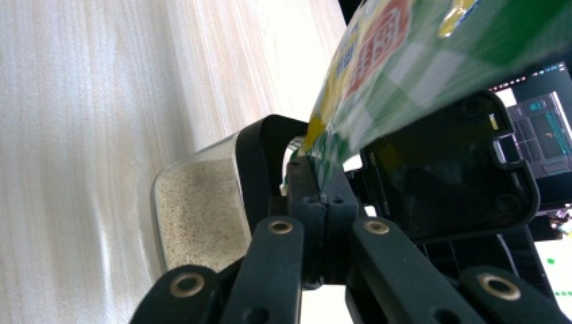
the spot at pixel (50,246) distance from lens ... 11.7 cm
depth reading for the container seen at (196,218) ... 13.8 cm
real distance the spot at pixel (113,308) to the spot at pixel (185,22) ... 19.5 cm
